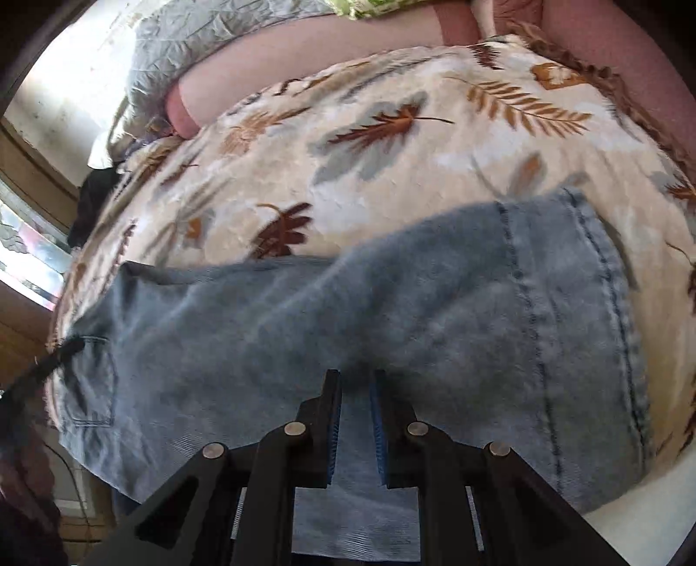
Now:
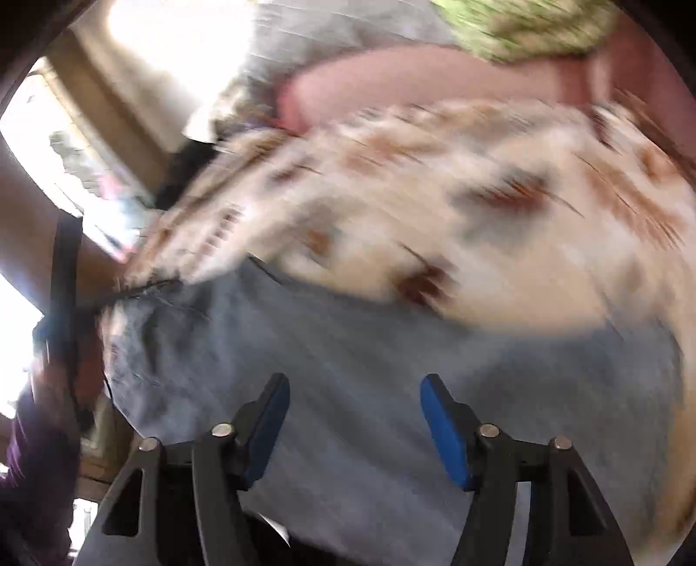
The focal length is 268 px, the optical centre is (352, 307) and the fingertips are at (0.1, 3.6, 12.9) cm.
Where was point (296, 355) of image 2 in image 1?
[170, 347]
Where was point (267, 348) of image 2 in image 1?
[149, 350]
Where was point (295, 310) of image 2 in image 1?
[165, 300]
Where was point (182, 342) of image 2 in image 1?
[91, 373]
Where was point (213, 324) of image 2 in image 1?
[111, 344]
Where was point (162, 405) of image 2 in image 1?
[95, 438]
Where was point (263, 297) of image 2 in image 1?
[140, 299]
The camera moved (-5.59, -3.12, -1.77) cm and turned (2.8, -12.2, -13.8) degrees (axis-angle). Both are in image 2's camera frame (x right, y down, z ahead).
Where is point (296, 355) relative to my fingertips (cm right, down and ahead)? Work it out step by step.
Same point in image 1: (170, 347)
Lens distortion: too large to triangulate
Estimated depth ≈ 21.8 cm
Right of the camera ≈ -4.7 cm
Down from the camera ≈ 4.0 cm
From the fingertips = (right, down, depth) − fingertips = (-4.7, 4.0, 21.8) − (0.1, 3.6, 12.9) = (-4.8, 0.4, 8.9) cm
Between the fingers? no
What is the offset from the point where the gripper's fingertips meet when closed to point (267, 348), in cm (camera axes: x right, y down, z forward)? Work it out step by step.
Same point in image 1: (149, 350)
Lens distortion: too large to triangulate
Estimated depth ≈ 23.2 cm
Right of the camera ≈ -7.7 cm
Down from the camera ≈ 3.7 cm
From the fingertips = (right, down, depth) − fingertips = (-7.7, 3.7, 23.2) − (0.1, 3.6, 12.9) = (-7.8, 0.1, 10.3) cm
Between the fingers? no
